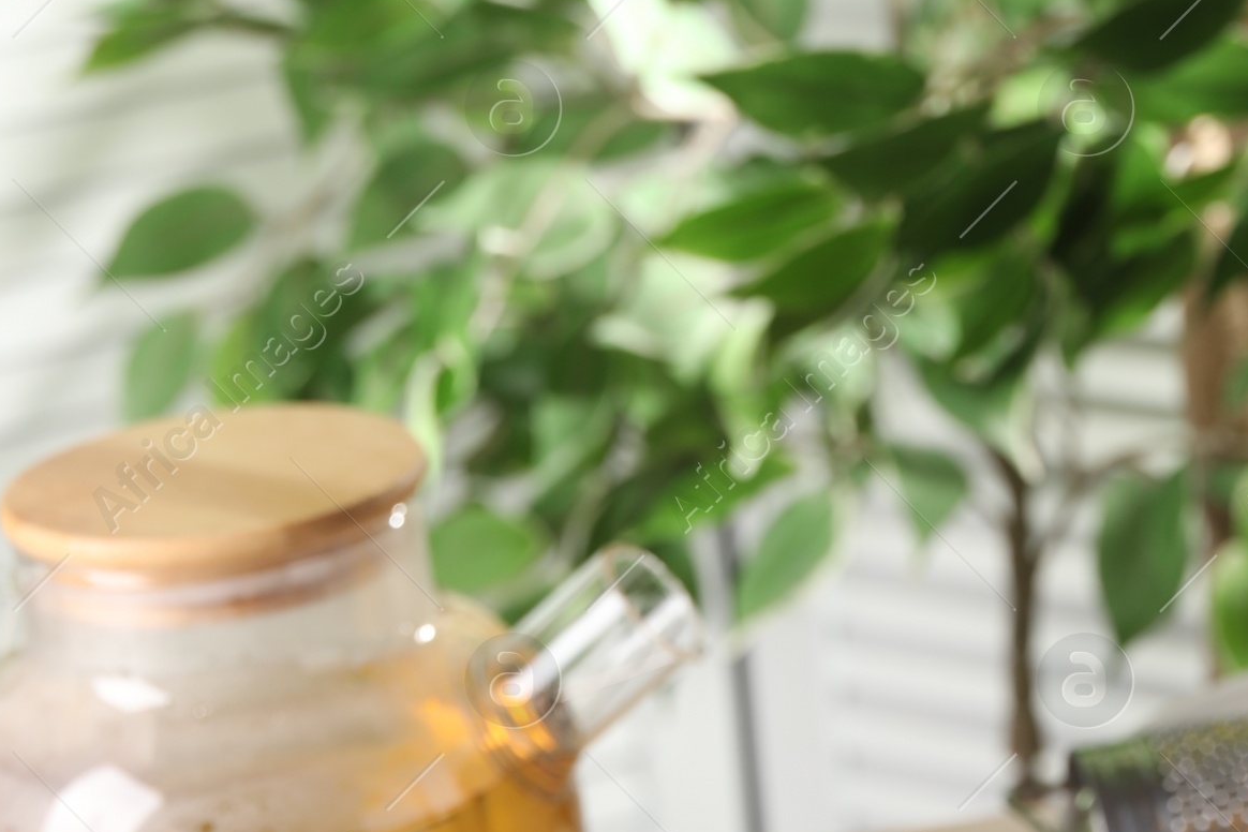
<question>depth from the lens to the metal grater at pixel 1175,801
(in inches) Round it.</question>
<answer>36</answer>
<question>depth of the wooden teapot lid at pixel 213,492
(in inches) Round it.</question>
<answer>31</answer>
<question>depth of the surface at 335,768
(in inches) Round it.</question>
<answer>31</answer>
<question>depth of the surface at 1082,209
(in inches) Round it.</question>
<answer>43</answer>
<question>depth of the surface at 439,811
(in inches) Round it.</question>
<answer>32</answer>
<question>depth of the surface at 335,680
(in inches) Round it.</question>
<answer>32</answer>
